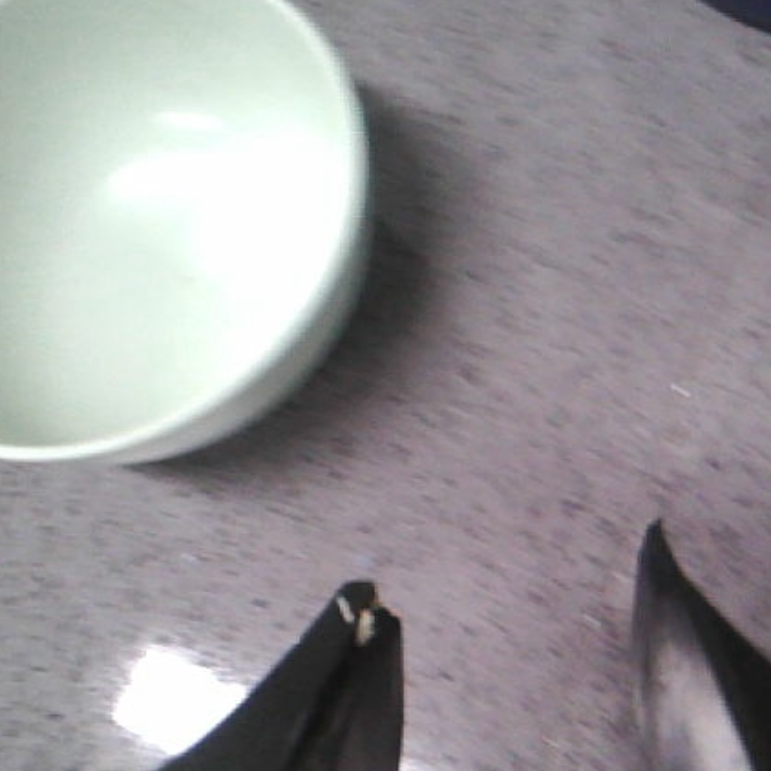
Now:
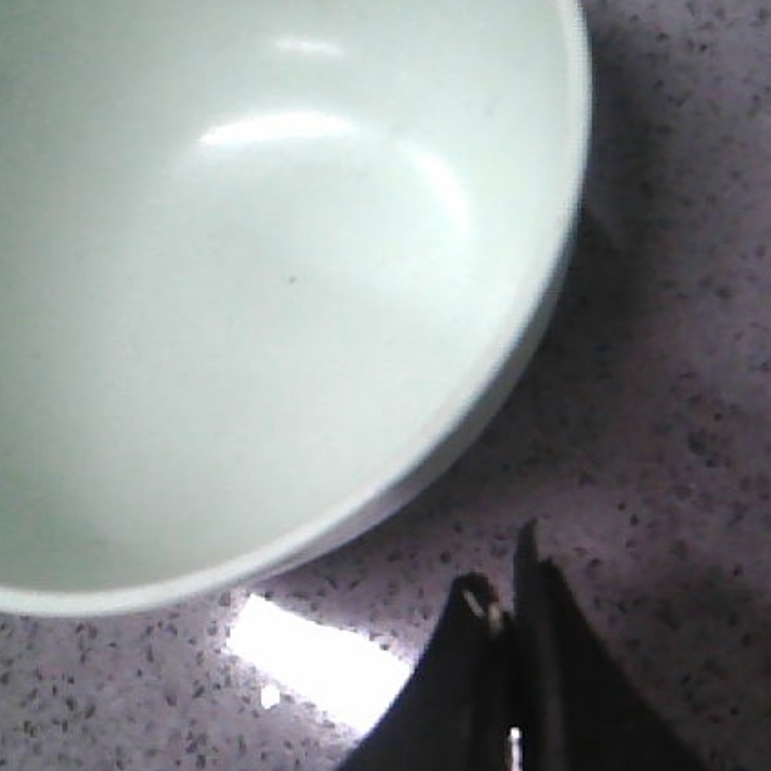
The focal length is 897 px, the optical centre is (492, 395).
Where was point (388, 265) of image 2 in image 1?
[251, 268]
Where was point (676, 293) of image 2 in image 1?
[446, 278]
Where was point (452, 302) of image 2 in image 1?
[297, 290]
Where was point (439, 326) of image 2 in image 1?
[289, 306]
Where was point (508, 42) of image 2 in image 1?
[323, 120]
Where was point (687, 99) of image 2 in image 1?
[449, 154]
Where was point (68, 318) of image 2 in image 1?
[20, 312]
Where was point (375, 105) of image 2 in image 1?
[237, 160]
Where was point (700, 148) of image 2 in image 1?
[458, 186]
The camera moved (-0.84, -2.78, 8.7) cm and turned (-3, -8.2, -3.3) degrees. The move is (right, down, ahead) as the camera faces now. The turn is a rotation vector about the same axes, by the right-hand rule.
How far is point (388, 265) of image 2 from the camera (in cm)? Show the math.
In image 1: (251, 268)
Lens distortion: small
Without the rotation = (251, 268) rotated by (3, 8.2, 3.3) degrees = (392, 214)
Parallax in y = 214 − 265 = -51 px
Pixels from centre = 214 − 395 = -181 px
Depth = (focal length × move down − pixels from centre × move ahead) / parallax = (897 × (-2.78) − (-181) × 8.7) / (-51) = (-2493.66 − (-1574.7)) / (-51) = -918.96 / (-51) = 18.0 cm
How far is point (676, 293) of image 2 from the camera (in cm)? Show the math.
In image 1: (446, 278)
Lens distortion: small
Without the rotation = (446, 278) rotated by (3, 8.2, 3.3) degrees = (583, 231)
Parallax in x = 583 − 676 = -93 px
Pixels from centre = 583 − 492 = 91 px
Depth = (focal length × move right − pixels from centre × move ahead) / parallax = (897 × (-0.84) − 91 × 8.7) / (-93) = (-753.48 − 791.7) / (-93) = -1545.18 / (-93) = 16.6 cm
